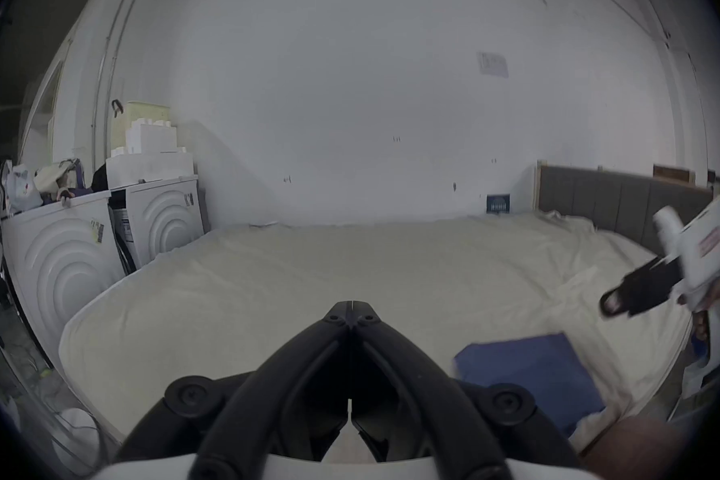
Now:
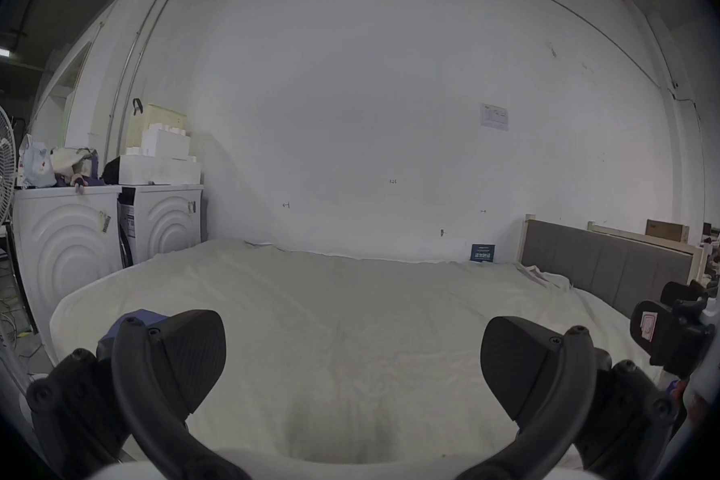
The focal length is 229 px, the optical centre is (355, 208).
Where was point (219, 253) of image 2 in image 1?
[224, 241]
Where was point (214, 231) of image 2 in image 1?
[216, 220]
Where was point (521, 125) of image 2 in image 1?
[520, 70]
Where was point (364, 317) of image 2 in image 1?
[392, 283]
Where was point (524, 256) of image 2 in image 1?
[541, 203]
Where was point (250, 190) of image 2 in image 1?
[247, 171]
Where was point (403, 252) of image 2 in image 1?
[416, 211]
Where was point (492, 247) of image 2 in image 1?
[507, 197]
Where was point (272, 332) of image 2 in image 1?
[293, 315]
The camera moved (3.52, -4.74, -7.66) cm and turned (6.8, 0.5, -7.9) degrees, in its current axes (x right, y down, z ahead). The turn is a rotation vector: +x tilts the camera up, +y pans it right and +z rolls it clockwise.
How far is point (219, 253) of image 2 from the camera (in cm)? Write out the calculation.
In image 1: (224, 241)
Lens distortion: too large to triangulate
Estimated depth ≈ 101.0 cm
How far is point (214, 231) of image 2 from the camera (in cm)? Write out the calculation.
In image 1: (216, 220)
Lens distortion: too large to triangulate
Estimated depth ≈ 143.7 cm
